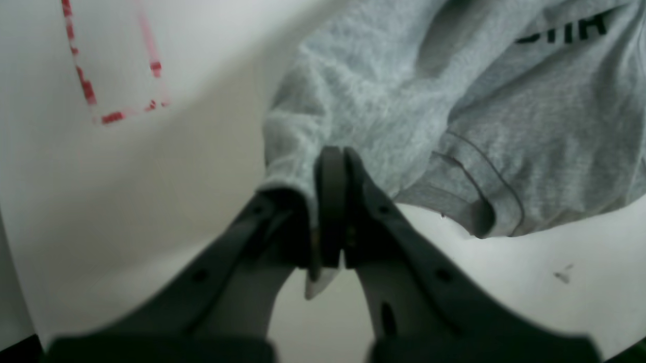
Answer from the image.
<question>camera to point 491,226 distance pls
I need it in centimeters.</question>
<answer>about 24.4 centimeters</answer>
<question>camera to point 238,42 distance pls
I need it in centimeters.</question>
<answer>about 27.2 centimeters</answer>
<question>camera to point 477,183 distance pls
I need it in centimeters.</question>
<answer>about 24.2 centimeters</answer>
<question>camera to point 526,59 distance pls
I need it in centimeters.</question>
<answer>about 22.3 centimeters</answer>
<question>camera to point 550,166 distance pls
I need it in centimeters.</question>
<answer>about 23.3 centimeters</answer>
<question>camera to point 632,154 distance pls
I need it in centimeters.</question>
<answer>about 21.8 centimeters</answer>
